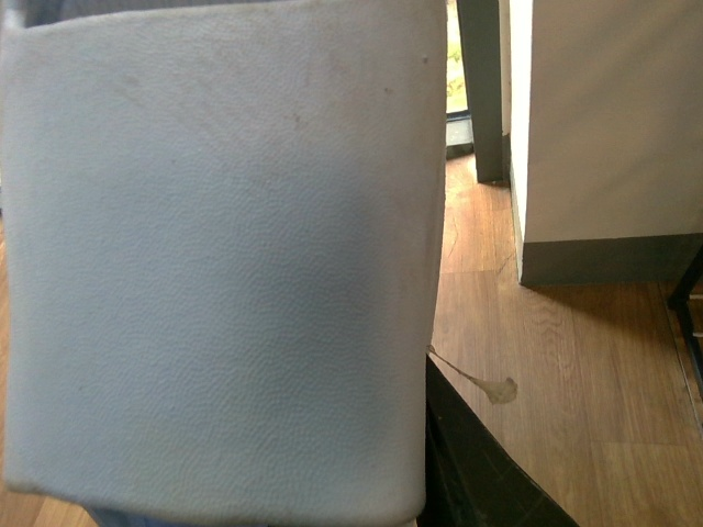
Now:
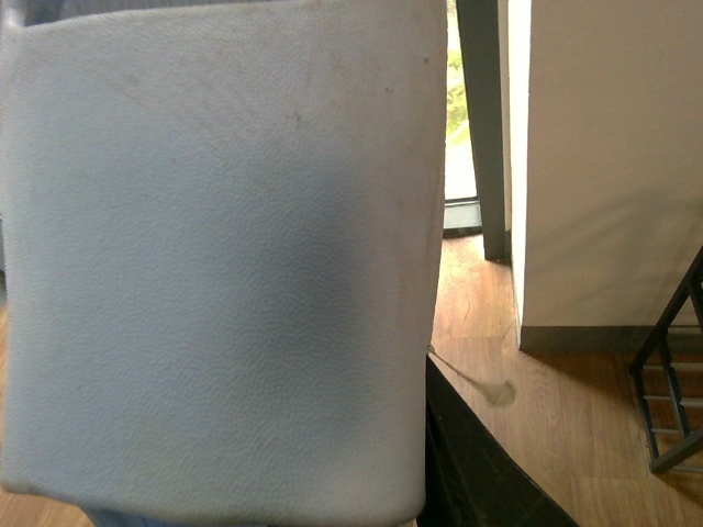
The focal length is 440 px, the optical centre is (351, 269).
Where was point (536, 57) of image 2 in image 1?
[537, 57]
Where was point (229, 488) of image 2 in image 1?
moved
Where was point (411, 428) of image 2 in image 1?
on the gripper
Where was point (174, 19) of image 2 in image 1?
moved
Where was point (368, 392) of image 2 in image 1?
moved
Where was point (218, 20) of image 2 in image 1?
moved
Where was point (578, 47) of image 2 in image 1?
[578, 47]
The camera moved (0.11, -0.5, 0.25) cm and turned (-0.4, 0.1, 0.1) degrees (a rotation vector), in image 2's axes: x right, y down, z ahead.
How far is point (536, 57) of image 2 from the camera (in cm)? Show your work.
Same point in image 1: (537, 57)
Lens distortion: small
With the camera's turn undone = (537, 57) rotated by (0.4, -0.1, -0.1) degrees = (536, 53)
Disparity in y = 53 - 57 = -4 px, too small to triangulate
Depth by eye: about 40.0 cm
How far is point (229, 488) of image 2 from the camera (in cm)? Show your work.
Same point in image 1: it moved, so can't triangulate
Depth by eye: about 5.9 cm
